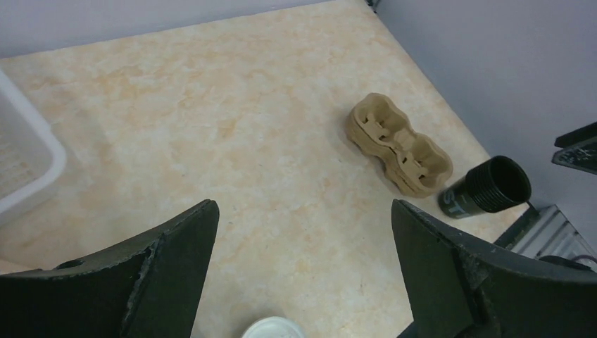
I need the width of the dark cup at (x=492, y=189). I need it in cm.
8.5
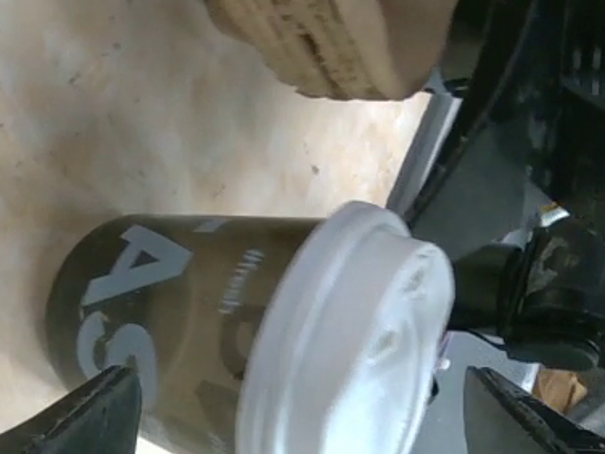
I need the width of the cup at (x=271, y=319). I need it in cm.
7.7
